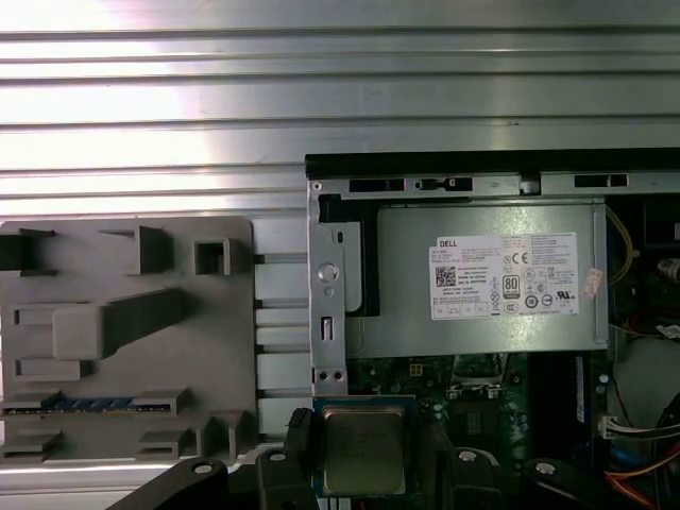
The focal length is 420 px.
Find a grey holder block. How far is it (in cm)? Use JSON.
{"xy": [88, 332], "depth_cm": 22.3}
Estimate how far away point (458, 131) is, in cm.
37.4
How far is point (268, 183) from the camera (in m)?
0.37
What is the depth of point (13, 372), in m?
0.35
